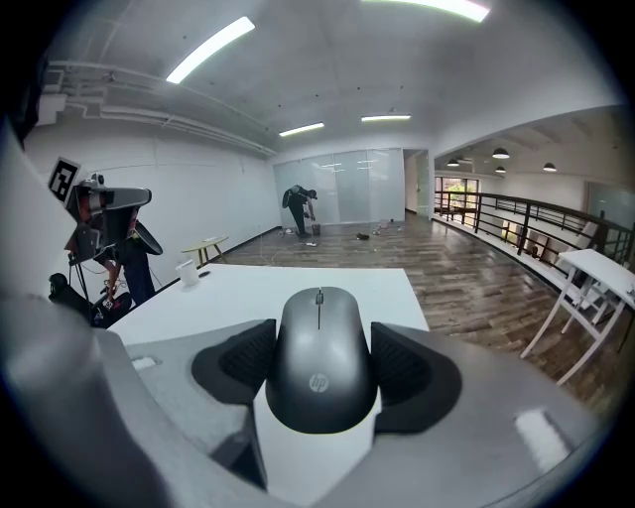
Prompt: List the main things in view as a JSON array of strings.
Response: ["computer mouse", "gripper fingers", "white table", "white cup", "person bending over", "glass panels", "ceiling lights", "railing", "white folding table", "yellowish bench", "black-and-white square marker"]

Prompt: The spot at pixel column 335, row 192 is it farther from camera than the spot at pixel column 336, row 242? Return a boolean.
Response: true

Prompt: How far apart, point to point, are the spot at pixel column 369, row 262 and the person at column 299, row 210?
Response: 2.19 metres

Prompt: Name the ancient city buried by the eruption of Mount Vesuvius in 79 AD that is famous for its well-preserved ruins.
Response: Pompeii

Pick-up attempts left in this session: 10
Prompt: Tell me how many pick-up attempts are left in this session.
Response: There are 10 pick-up attempts left in this session.

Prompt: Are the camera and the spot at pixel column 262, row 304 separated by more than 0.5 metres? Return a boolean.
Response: false

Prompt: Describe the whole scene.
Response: A wide fisheye view shows a dark HP computer mouse between the black pads of a gripper, above a white tabletop. Behind it is a large room with a wood-look floor, white walls and bright ceiling lights, where a person in dark clothes is bending over near glass panels. A dark railing runs along the right side, and another gripper-like device is on the left.

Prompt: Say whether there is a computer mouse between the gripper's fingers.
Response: Yes, there is.

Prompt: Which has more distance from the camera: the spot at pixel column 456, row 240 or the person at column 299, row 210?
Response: the person at column 299, row 210

